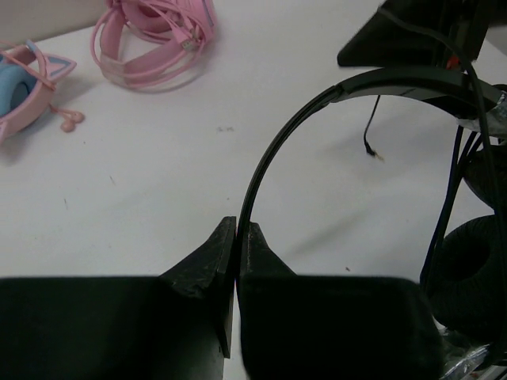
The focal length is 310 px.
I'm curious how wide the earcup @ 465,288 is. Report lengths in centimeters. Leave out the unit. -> 3.3
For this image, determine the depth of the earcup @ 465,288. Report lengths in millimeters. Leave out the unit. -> 143
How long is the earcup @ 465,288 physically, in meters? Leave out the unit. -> 0.051
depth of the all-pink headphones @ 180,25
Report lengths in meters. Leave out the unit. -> 0.460
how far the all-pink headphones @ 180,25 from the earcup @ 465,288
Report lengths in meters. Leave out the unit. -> 0.479
